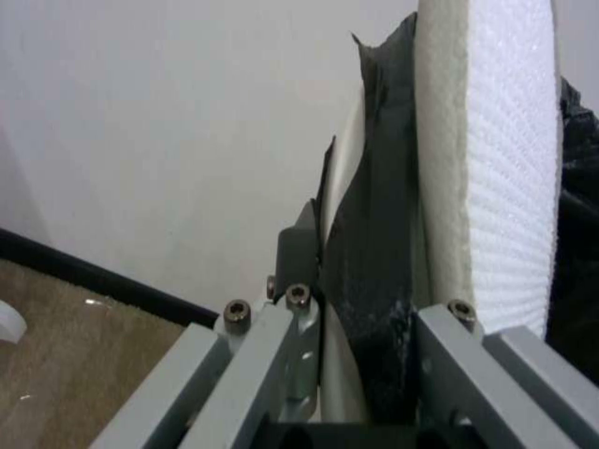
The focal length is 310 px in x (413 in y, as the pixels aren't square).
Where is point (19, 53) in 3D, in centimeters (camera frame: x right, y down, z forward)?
(-36.7, -16.7, 40.3)

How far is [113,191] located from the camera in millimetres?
505

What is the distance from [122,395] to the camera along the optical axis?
20.99 inches

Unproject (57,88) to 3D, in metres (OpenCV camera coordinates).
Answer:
(-0.334, -0.140, 0.423)

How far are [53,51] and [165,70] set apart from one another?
0.14 meters

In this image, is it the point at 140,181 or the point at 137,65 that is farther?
the point at 140,181

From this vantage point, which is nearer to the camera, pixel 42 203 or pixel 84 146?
pixel 84 146

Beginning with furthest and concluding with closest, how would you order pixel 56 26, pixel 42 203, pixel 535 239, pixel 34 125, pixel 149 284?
pixel 149 284, pixel 42 203, pixel 34 125, pixel 56 26, pixel 535 239

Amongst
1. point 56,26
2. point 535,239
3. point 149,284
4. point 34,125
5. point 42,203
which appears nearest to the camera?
point 535,239

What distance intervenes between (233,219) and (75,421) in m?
0.35

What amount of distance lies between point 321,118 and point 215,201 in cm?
20.2

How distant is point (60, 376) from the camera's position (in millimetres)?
512

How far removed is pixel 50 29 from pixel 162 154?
0.558 feet

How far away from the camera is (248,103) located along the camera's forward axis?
0.43 m

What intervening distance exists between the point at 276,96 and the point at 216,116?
0.296ft

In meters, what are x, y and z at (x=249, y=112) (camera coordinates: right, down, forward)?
(-0.070, -0.117, 0.433)

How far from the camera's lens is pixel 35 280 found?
0.57 meters

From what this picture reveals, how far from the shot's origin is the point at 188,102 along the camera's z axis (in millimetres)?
429

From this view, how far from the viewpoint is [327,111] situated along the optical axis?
0.43 meters

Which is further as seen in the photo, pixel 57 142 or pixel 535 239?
pixel 57 142

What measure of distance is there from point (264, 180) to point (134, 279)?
325 millimetres

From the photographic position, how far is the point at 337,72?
1.324 feet

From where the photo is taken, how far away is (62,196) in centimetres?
51.2
